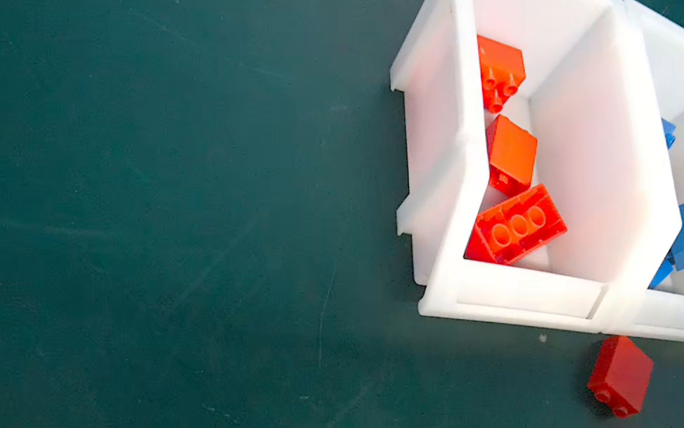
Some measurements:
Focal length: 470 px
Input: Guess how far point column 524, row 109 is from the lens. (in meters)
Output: 0.336 meters
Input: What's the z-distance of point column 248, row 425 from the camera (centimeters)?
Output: 20.0 centimeters
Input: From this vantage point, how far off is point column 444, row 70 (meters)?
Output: 0.245 meters
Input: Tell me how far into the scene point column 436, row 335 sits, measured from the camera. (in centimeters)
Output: 24.3 centimeters
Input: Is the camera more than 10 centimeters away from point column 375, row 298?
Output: yes
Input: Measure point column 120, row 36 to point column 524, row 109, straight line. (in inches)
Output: 9.4 inches
